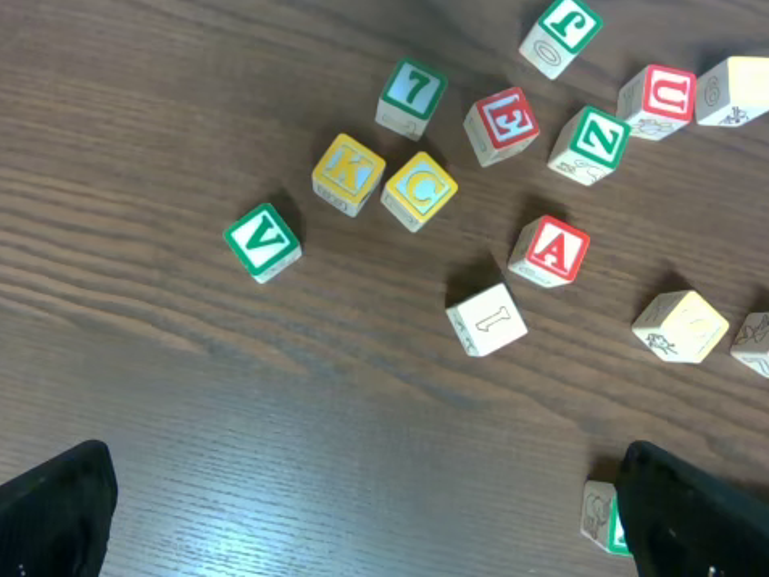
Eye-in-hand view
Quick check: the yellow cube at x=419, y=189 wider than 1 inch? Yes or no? Yes.
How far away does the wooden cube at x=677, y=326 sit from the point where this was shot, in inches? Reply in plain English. Depth: 11.2 inches.
